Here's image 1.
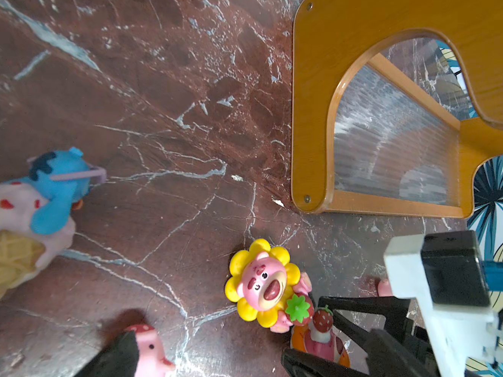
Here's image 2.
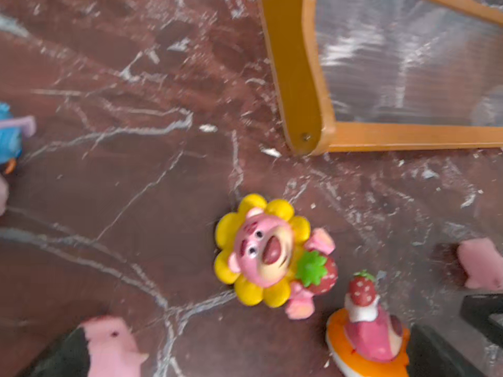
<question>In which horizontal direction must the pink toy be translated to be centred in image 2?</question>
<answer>left</answer>
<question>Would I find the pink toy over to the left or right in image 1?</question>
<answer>left</answer>
